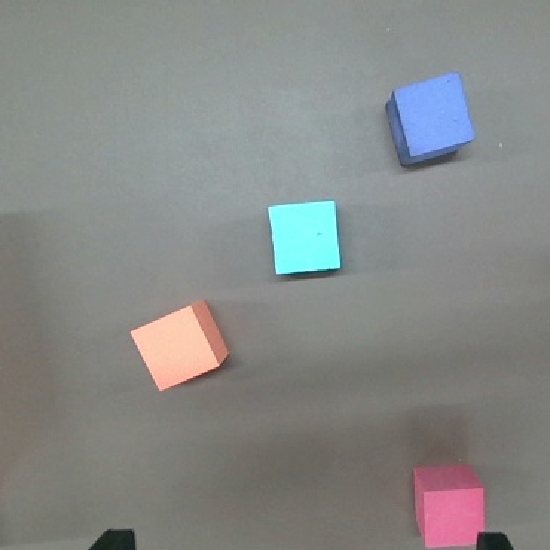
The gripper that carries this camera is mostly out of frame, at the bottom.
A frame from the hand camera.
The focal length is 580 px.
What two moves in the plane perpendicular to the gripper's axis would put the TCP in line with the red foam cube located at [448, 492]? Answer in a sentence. In the tool frame, pointing the fingers straight at the red foam cube located at [448, 492] calls for a shift of 0.107 m to the right and 0.128 m down.
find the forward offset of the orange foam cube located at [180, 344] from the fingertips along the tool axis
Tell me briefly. Something like 0.349 m.
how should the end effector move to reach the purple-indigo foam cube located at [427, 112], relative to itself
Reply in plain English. Looks like 0.080 m to the right, 0.217 m up and 0.348 m forward.
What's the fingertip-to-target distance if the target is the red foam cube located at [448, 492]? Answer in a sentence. The gap is 0.408 m.
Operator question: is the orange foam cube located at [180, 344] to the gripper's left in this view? yes
